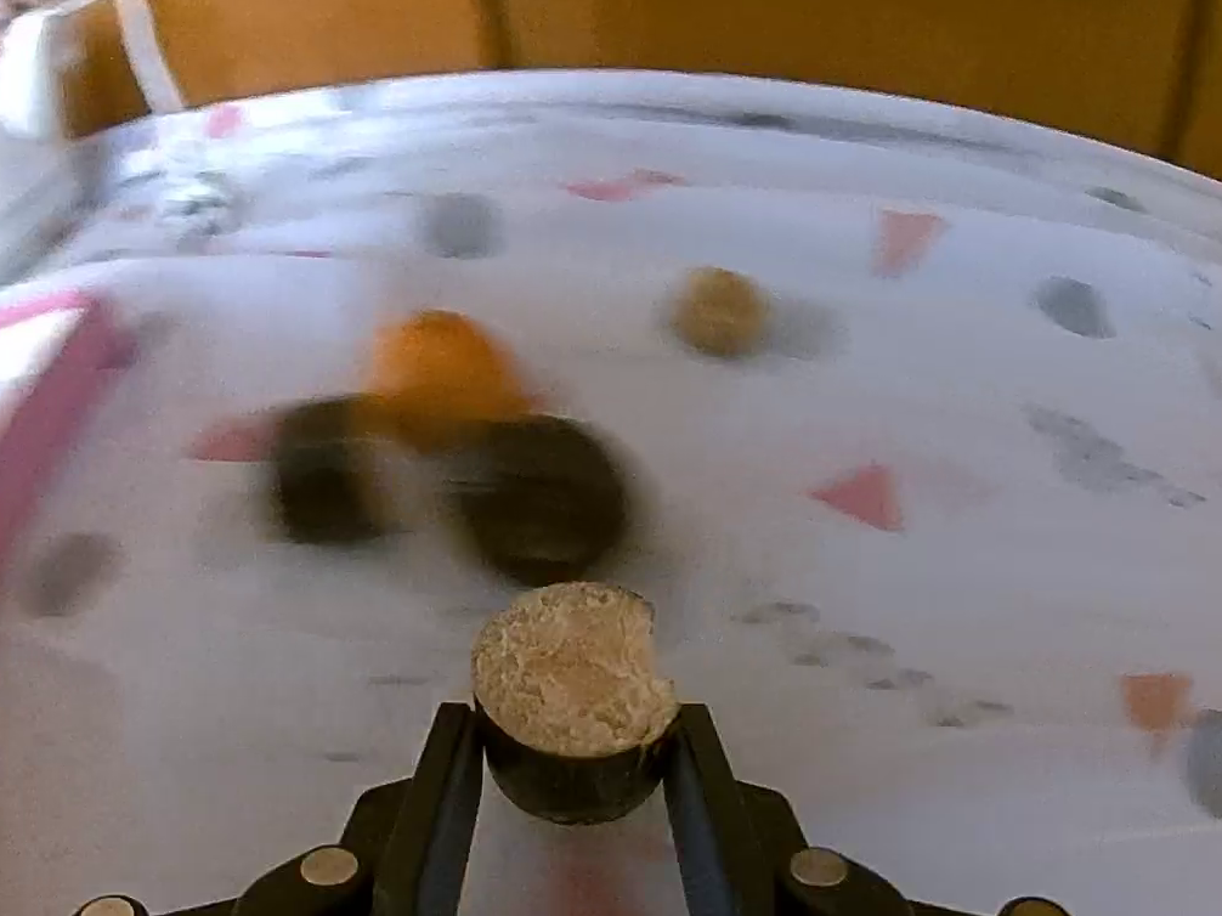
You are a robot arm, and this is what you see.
Question: Grasp planning: width of the small brown fruit? Reply in plain English.
Answer: I'd put it at 0.029 m.

Question: I'd like the distance from the camera to the small brown fruit. Reply in plain English.
Answer: I'd say 0.212 m.

